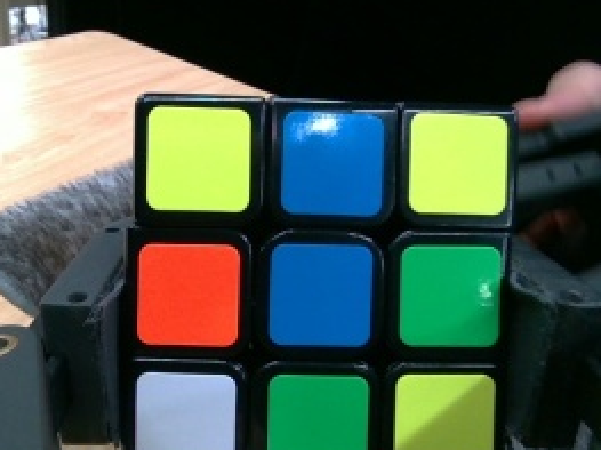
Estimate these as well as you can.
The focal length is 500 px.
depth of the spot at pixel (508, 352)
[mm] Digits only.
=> 82
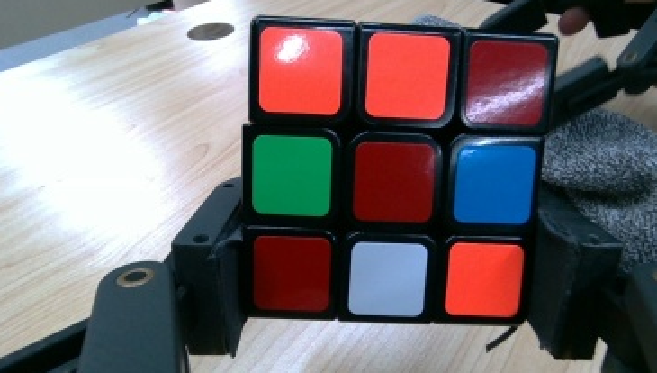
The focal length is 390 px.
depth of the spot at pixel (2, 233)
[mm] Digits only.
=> 212
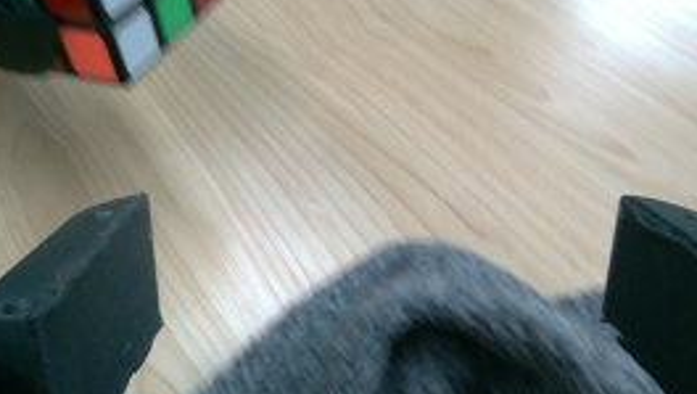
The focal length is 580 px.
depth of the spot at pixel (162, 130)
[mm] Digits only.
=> 242
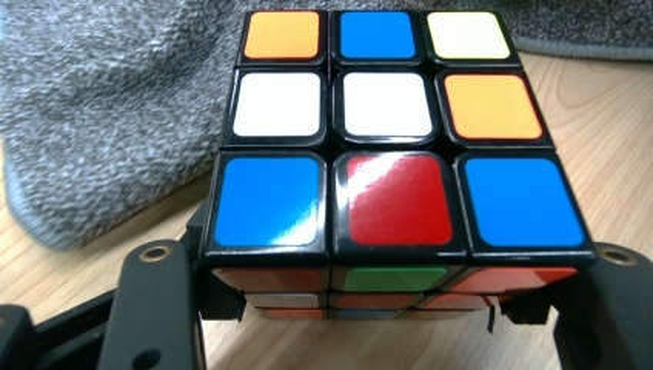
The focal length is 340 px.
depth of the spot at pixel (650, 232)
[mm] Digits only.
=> 109
